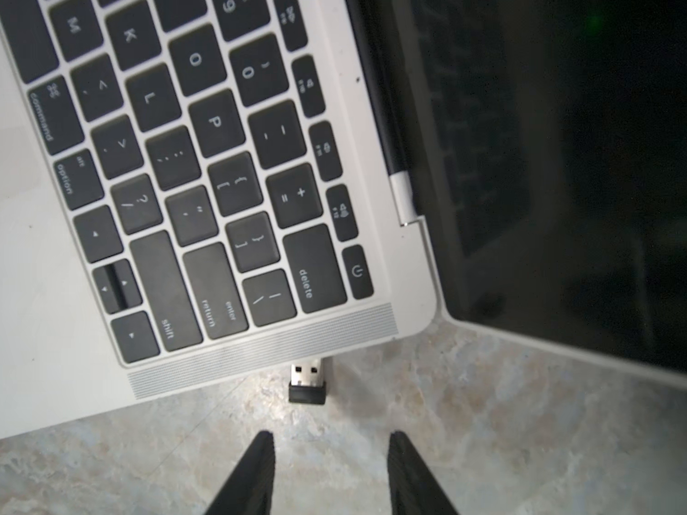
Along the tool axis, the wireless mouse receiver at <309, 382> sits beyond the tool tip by 2.7 cm.
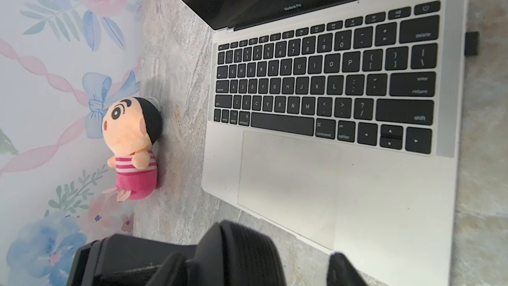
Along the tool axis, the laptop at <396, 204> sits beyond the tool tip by 10.3 cm.
